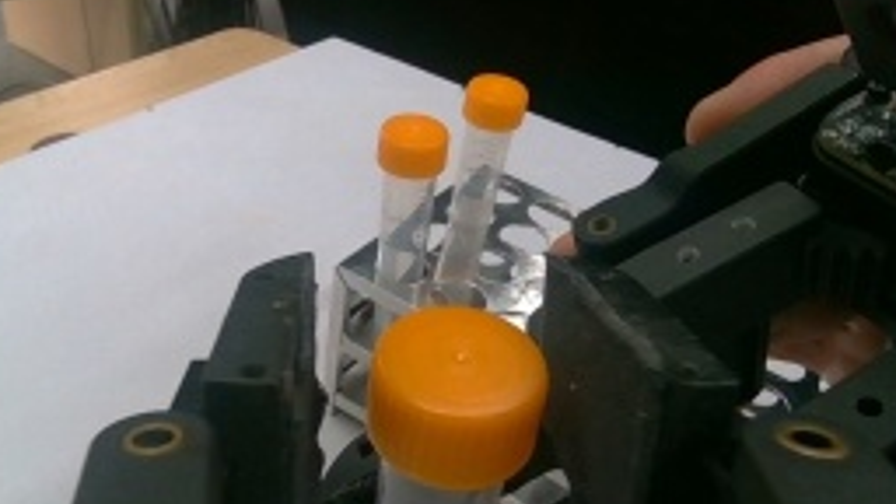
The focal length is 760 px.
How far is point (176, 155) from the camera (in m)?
0.451
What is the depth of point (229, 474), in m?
0.080
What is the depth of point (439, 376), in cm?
7.9
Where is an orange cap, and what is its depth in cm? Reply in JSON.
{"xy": [460, 376], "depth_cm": 7.9}
